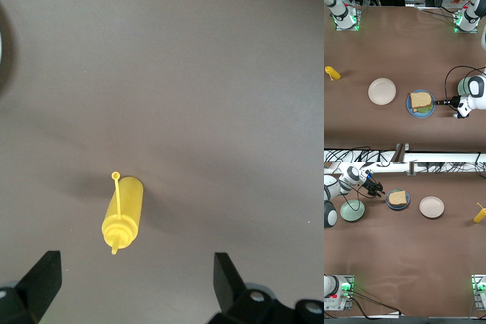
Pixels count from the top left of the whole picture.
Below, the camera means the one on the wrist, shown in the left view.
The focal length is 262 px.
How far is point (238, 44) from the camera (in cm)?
39.5
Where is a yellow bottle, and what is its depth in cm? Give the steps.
Location: (121, 216)
Opposite edges: (106, 211), (140, 218)
Size in pixels = √((140 - 106)² + (218 - 211)²) = 35 px
Physical size ≈ 4.8 cm
Depth = focal length · physical size / size in pixels = 262 · 4.8 / 35 = 35.9 cm
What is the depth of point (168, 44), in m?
0.395
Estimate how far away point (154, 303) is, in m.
0.563
